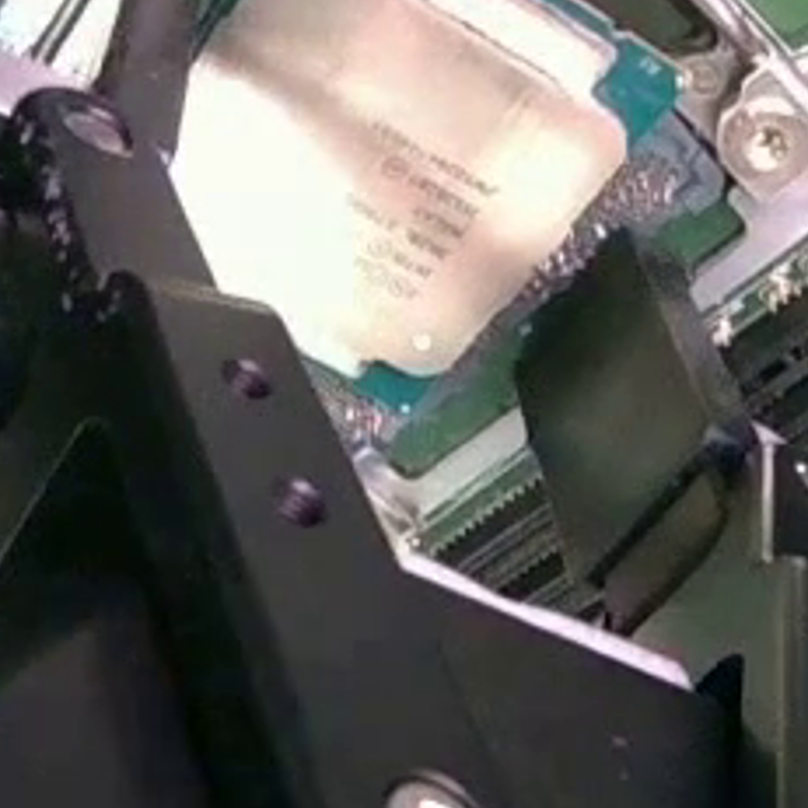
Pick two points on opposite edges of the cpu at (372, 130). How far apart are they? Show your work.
True size: about 4.5 cm
Edges: (210, 19), (554, 254)
Size in pixels = sqrt((554 - 210)^2 + (254 - 19)^2) = 417 px
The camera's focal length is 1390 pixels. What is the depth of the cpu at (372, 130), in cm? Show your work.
Distance = focal length * true size / size in pixels = 1390 * 4.5 / 417 = 15.0 cm
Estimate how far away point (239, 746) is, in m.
0.07
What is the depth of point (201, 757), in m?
0.07
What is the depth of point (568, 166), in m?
0.15
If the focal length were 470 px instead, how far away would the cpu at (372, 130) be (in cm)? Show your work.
Distance = focal length * true size / size in pixels = 470 * 4.5 / 417 = 5.1 cm
